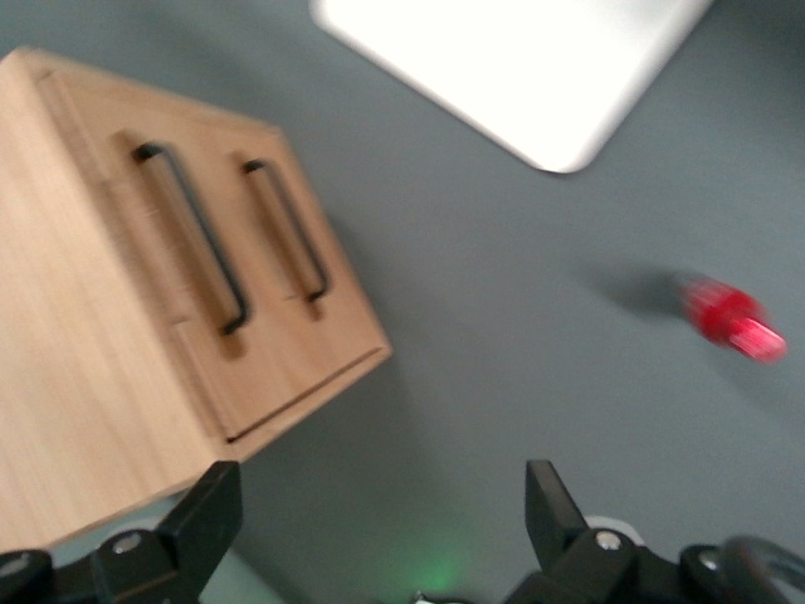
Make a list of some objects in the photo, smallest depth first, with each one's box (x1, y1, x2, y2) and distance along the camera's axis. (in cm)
- wooden cabinet: [0, 50, 390, 550]; 35.3 cm
- red bottle: [680, 276, 787, 362]; 44.0 cm
- white tray: [312, 0, 712, 172]; 52.3 cm

